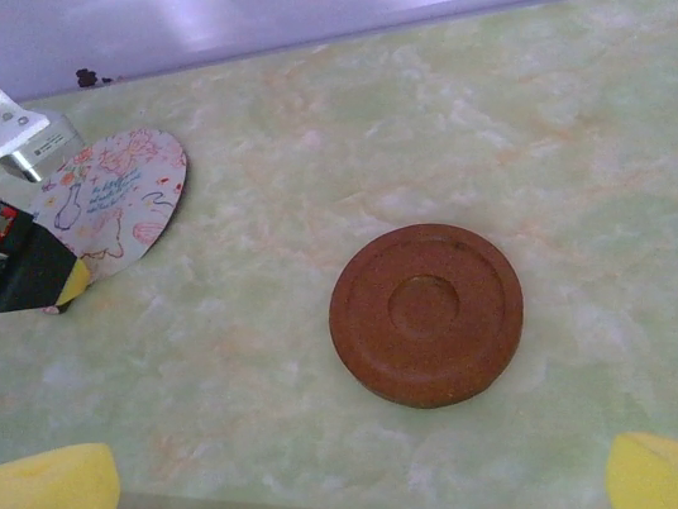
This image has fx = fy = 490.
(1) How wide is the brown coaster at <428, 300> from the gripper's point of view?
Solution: It's about 10.6 cm across.
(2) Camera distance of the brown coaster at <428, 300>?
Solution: Its depth is about 28.1 cm.
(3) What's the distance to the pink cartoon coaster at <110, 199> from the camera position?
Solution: 41.1 cm from the camera.
